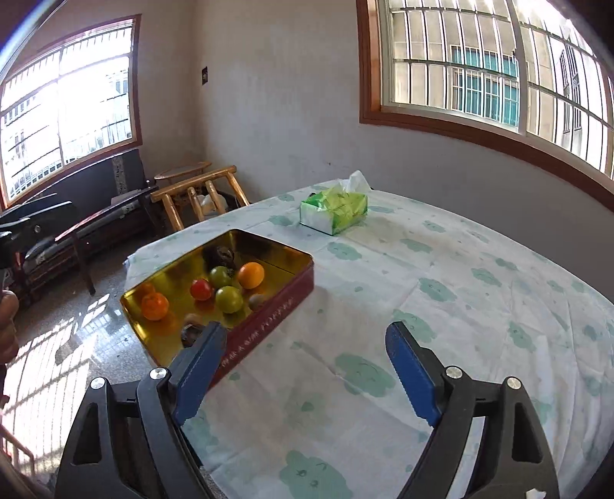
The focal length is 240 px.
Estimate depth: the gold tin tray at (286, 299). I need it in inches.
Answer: About 11.0 inches from the camera.
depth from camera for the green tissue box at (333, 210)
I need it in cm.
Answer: It's about 45.3 centimetres away.
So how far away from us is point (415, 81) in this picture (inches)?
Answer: It's roughly 33.6 inches from the lens.
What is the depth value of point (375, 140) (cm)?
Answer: The depth is 98.4 centimetres.
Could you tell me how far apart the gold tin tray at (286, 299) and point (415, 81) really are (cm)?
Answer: Close to 126.9 centimetres.
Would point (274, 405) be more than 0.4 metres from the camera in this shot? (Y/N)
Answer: N.
